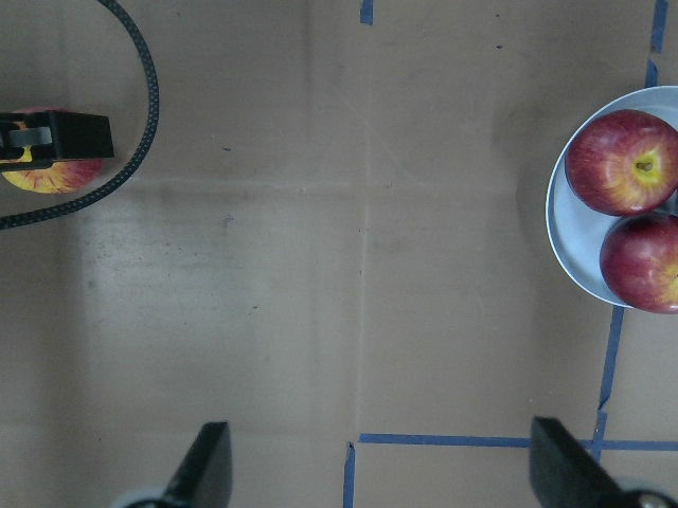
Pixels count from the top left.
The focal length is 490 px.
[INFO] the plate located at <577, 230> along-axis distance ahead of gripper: 26.9cm
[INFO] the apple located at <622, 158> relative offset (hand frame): Right: 18.6cm, up: 10.7cm, forward: 20.2cm
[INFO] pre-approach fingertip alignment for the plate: Right: 18.8cm, up: 5.2cm
